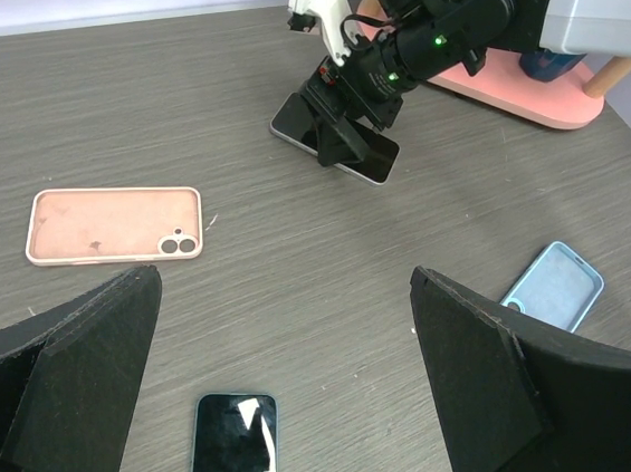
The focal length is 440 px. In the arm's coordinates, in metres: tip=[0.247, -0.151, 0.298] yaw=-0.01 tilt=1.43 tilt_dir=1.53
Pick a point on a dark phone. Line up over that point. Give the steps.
Dark phone: at (235, 425)
Going straight down, the gripper lands at: (232, 406)
Gap right in the image ≈ 0.003 m
Gap up in the image ≈ -0.015 m
Image right, in the arm's axes = (cos(yaw), sin(yaw)) = (cos(-0.01), sin(-0.01)) = (1.000, -0.010)
Image up, in the arm's axes = (-sin(yaw), cos(yaw)) = (0.010, 1.000)
Move = gap right × image right + gap up × image up = 0.003 × (1.000, -0.010) + (-0.015) × (0.010, 1.000) = (0.003, -0.015) m
New position = tip + move = (0.247, -0.151) + (0.003, -0.015) = (0.250, -0.166) m
Distance to move = √(0.003² + (-0.015)²) = 0.015 m
Lined up to begin with (within 0.02 m)? 0.015 < 0.02, so yes
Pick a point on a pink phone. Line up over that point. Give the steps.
Pink phone: at (82, 227)
Going straight down, the gripper lands at: (232, 406)
Gap right in the image ≈ -0.161 m
Gap up in the image ≈ 0.164 m
Image right, in the arm's axes = (cos(yaw), sin(yaw)) = (cos(-0.01), sin(-0.01)) = (1.000, -0.010)
Image up, in the arm's axes = (-sin(yaw), cos(yaw)) = (0.010, 1.000)
Move = gap right × image right + gap up × image up = -0.161 × (1.000, -0.010) + 0.164 × (0.010, 1.000) = (-0.159, 0.166) m
New position = tip + move = (0.247, -0.151) + (-0.159, 0.166) = (0.088, 0.015) m
Distance to move = √((-0.159)² + 0.166²) = 0.230 m
Lined up to begin with (within 0.02 m)? 0.230 ≥ 0.02, so no
